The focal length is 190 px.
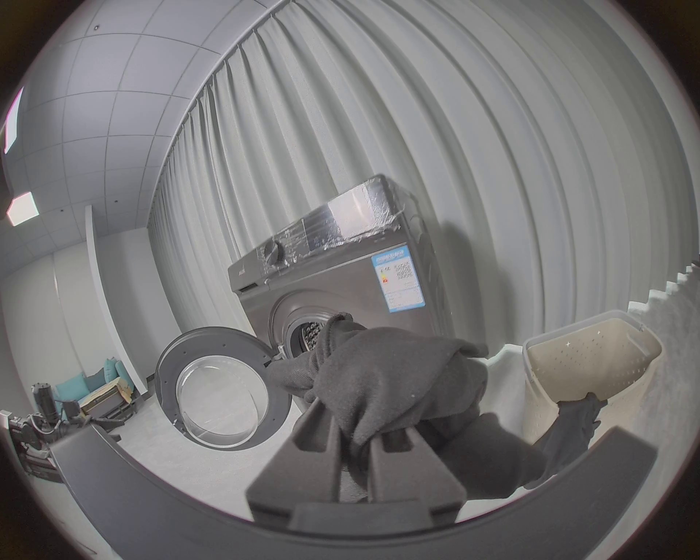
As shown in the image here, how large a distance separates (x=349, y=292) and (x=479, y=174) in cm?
71.2

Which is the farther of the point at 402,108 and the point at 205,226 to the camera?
the point at 205,226

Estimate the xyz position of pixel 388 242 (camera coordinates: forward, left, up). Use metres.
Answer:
(0.310, -0.063, 0.062)

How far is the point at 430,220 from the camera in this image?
73.7 centimetres

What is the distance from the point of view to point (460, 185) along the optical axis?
0.64m

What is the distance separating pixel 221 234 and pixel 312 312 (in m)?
1.40

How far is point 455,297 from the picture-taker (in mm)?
776

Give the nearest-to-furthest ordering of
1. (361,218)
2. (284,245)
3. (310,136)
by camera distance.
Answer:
(361,218) < (284,245) < (310,136)

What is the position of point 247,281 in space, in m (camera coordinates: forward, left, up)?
(0.524, 0.309, -0.006)

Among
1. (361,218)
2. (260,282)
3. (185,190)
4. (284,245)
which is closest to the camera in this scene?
(361,218)

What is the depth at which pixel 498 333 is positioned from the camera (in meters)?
0.76

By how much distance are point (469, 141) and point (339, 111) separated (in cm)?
61.1

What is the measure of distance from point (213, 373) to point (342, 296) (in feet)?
1.55

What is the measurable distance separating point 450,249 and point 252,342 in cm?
81.1

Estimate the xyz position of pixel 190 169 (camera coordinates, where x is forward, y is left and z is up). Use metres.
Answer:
(1.451, 1.696, 1.164)

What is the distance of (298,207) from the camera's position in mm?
985

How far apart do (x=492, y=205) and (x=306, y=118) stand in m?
1.03

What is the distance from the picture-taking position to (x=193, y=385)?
42.6 cm

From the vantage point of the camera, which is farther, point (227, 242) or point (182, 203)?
point (182, 203)

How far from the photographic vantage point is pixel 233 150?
1.08 metres

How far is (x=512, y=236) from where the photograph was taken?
61.9cm

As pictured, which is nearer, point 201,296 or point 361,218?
point 361,218

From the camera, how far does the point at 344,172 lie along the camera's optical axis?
2.658ft
